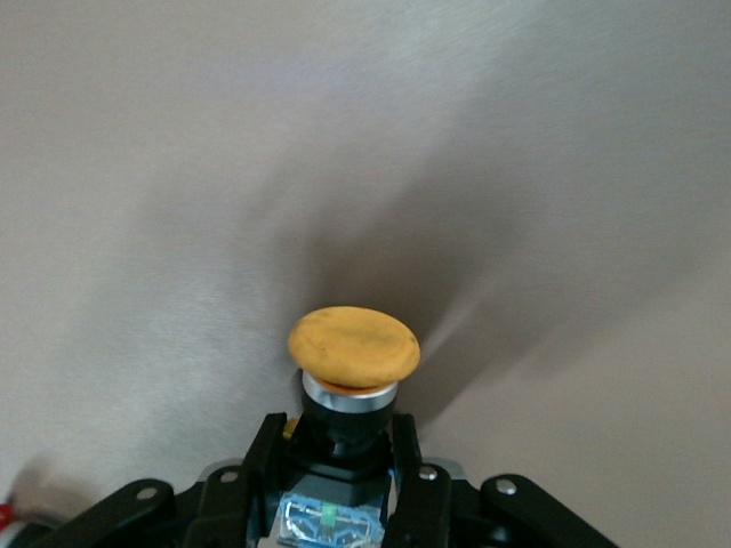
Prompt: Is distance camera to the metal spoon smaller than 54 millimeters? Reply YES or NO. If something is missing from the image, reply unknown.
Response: unknown

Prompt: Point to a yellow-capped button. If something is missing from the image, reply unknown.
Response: (352,346)

